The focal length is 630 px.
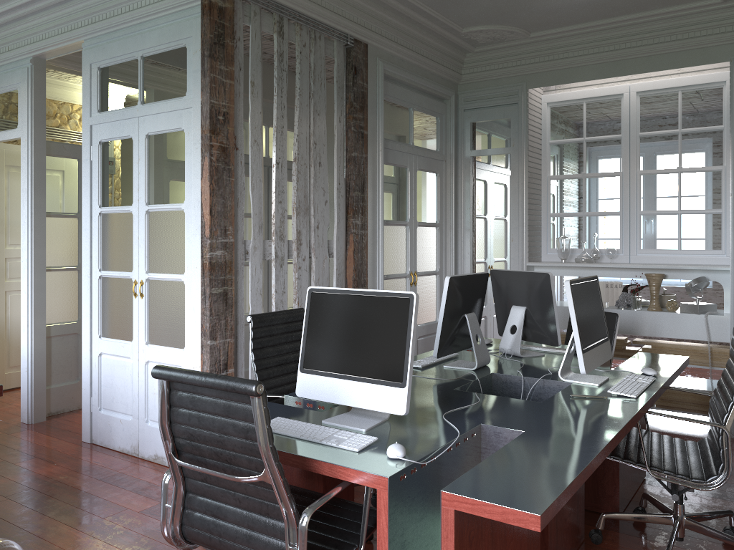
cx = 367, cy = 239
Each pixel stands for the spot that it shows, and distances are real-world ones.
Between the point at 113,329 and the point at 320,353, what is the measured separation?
2414 mm

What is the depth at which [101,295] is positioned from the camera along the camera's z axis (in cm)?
431

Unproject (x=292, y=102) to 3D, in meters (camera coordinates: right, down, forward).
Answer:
(-0.71, -1.31, 6.03)

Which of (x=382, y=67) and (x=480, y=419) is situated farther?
(x=382, y=67)

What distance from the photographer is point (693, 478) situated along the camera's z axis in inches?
101

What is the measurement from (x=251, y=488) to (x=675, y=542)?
2186 millimetres

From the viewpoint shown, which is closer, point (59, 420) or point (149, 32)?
point (149, 32)

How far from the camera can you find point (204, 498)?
1955mm

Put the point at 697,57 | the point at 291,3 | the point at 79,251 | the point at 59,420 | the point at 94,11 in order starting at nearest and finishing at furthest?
the point at 291,3 → the point at 94,11 → the point at 697,57 → the point at 59,420 → the point at 79,251

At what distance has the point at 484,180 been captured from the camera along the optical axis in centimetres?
626

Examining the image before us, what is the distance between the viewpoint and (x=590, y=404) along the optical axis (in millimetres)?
2557

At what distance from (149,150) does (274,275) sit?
3.82 ft

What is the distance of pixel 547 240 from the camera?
5.55 m

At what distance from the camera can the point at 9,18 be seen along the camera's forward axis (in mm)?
4537

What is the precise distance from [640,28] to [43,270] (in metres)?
4.86

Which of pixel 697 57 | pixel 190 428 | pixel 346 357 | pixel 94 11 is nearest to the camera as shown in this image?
pixel 190 428

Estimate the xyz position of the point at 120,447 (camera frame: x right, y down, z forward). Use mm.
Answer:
(-1621, 1369, 4167)

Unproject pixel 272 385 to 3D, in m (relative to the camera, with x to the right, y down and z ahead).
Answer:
(-0.47, 0.72, 3.13)

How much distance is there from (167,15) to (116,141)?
900 mm

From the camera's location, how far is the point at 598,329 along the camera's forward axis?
10.0ft

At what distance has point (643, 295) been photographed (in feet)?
27.3

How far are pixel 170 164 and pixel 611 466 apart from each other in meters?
3.00

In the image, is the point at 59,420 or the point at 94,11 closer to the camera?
the point at 94,11
